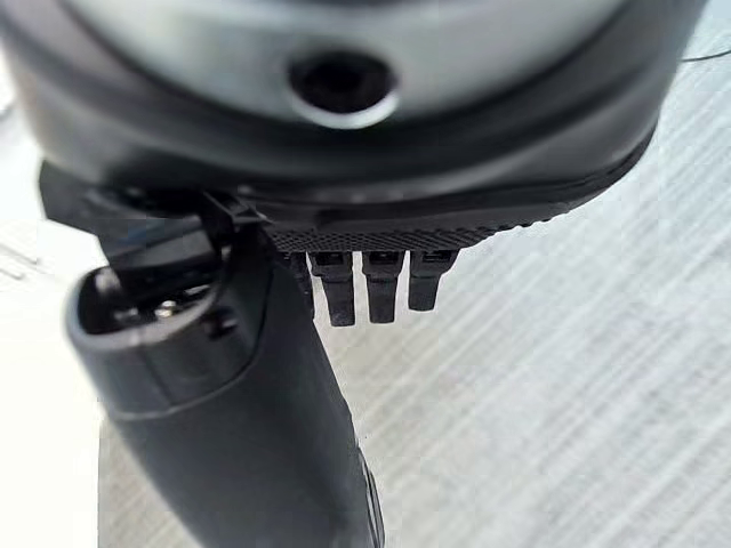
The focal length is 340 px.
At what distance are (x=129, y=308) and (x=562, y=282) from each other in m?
0.78

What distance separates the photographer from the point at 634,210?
0.69 metres

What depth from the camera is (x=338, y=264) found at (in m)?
0.13

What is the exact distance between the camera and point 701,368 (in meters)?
0.54

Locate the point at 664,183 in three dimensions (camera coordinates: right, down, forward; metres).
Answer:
(0.595, -0.206, 0.678)

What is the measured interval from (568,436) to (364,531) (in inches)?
25.34

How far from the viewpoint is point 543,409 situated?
622mm

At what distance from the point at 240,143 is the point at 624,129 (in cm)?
5.4

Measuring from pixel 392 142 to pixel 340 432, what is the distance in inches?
2.18

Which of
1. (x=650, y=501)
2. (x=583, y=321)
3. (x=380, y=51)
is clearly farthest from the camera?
(x=583, y=321)

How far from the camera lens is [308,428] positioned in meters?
0.06

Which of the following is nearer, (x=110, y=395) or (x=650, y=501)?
(x=110, y=395)

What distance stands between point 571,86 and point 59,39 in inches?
2.28

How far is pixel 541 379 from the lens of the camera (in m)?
0.64

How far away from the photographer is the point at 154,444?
0.158 feet

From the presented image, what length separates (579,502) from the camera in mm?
548

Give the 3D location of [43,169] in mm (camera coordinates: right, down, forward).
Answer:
(-43, -16, 46)

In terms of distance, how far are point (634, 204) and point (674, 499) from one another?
52.1 cm

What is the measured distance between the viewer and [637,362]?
1.914 ft

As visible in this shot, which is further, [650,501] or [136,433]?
[650,501]

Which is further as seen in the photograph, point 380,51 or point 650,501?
point 650,501

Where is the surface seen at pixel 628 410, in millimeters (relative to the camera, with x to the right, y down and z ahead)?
(434, 202, 564)

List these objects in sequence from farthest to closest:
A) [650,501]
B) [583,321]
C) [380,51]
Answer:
[583,321] > [650,501] > [380,51]
